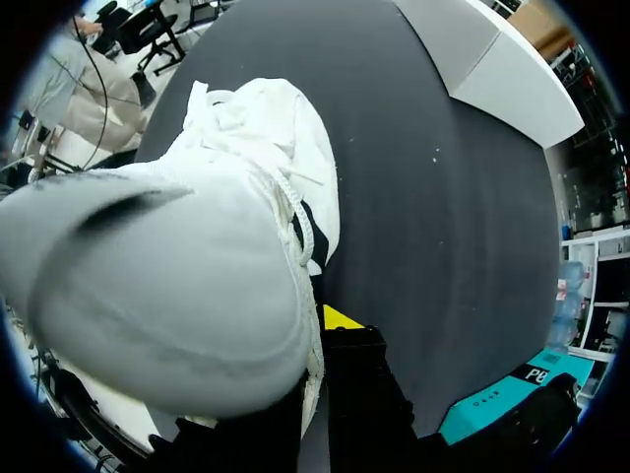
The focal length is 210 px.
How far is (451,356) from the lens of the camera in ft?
0.522

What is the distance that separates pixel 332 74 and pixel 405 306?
0.259 metres

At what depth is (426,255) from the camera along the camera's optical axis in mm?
170

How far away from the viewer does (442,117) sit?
19.1 cm

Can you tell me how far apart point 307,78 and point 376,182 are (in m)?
0.146

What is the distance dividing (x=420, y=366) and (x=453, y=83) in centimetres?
34.3

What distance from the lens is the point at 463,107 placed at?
0.196 meters

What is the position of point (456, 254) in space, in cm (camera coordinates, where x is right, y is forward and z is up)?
(13.9, 17.1, -2.3)

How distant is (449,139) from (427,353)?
0.232 metres

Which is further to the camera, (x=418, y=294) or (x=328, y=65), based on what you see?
(x=328, y=65)

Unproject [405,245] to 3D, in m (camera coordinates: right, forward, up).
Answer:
(0.078, 0.171, -0.012)

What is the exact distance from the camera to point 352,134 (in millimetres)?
182

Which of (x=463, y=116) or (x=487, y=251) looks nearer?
(x=487, y=251)

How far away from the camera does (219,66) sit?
0.193m

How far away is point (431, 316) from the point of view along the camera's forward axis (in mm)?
164

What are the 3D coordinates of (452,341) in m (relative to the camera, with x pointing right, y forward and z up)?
(0.143, 0.161, -0.115)

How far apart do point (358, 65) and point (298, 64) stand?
7.5 cm

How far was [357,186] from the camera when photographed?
0.576 ft

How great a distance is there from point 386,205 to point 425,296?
0.299 ft

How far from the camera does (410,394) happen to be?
0.153 meters
